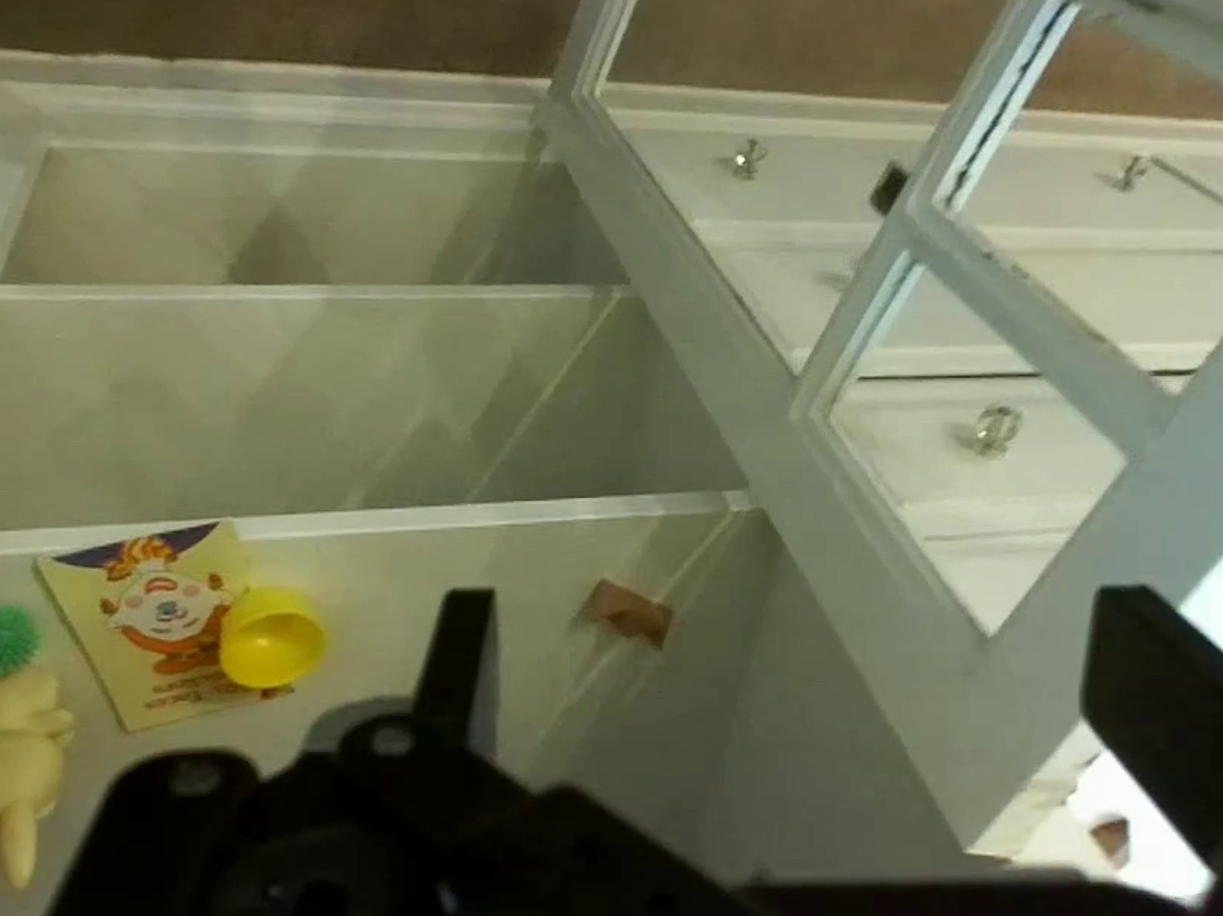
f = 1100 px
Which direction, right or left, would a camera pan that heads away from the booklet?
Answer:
right
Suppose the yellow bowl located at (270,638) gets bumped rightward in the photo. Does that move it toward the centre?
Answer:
yes
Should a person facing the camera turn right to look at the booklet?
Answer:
yes
